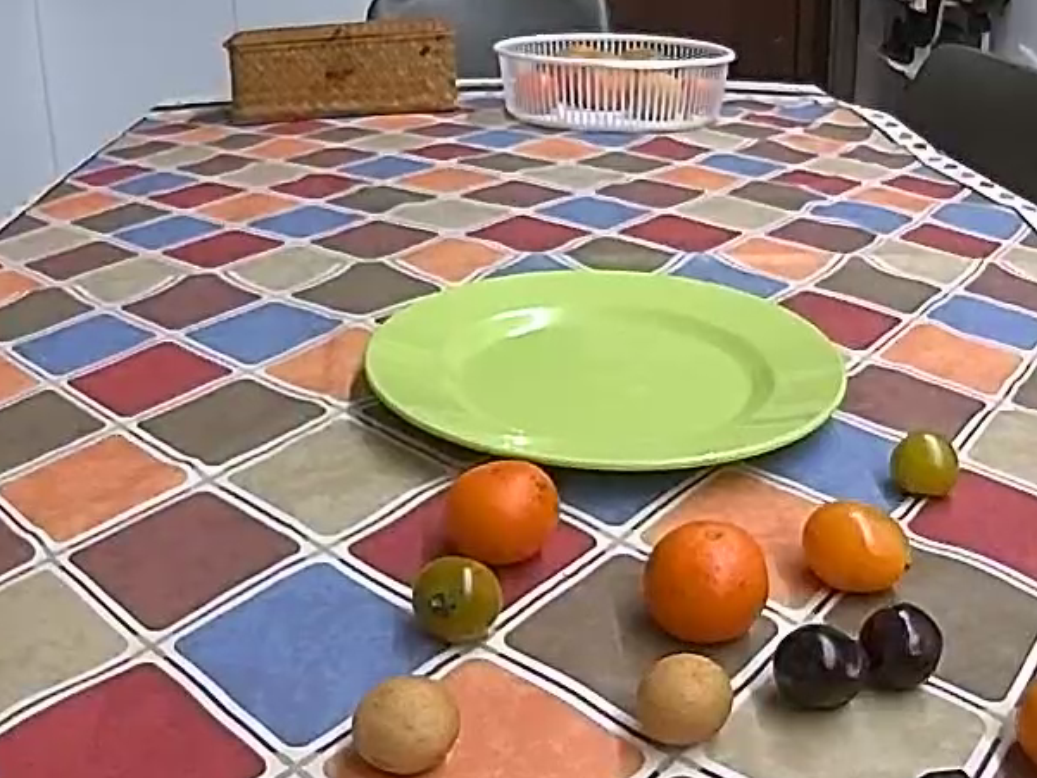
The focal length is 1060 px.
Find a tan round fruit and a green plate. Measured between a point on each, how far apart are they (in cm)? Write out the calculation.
Tan round fruit: at (408, 723), depth ~ 27.4 cm
Green plate: at (551, 366), depth ~ 50.2 cm
Gap across the image ~ 13.1 cm
Depth gap = 50.2 - 27.4 = 22.8 cm
Straight-line distance = sqrt(gap across the image**2 + depth gap**2) = sqrt(13.1**2 + 22.8**2) = 26.3 cm
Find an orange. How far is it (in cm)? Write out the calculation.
Location: (704, 583)
Opposite edges: (644, 582), (768, 582)
Span in the image = 768 - 644 = 124 px
True span ~ 3.9 cm
Distance = focal length * true span / span in the image = 1060 * 3.9 / 124 = 33.3 cm
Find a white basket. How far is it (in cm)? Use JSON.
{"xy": [551, 78], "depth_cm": 101.8}
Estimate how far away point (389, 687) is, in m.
0.280
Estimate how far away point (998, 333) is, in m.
0.550
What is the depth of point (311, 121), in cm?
112.0
